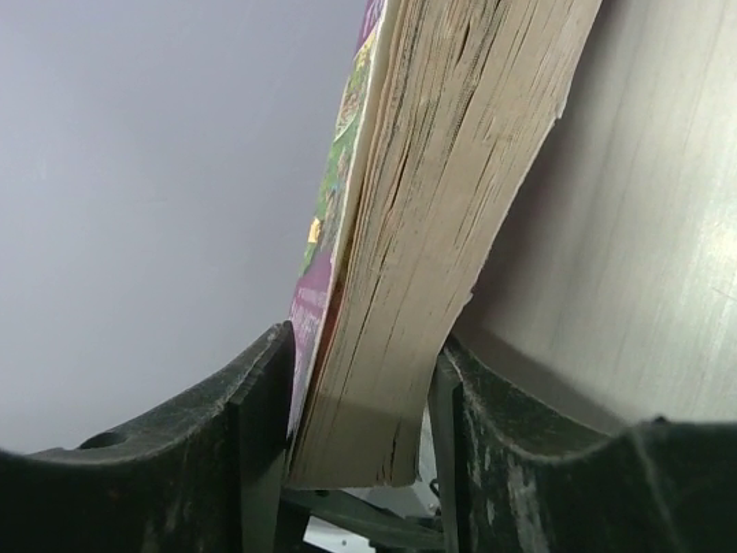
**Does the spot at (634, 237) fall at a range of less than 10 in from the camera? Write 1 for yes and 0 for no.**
1

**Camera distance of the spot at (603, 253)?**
~5.1 in

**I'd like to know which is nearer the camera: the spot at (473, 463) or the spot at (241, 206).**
The spot at (473, 463)

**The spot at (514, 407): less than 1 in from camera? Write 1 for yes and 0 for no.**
0

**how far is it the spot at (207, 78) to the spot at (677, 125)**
~21.2 in

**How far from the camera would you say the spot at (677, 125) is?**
~4.6 in

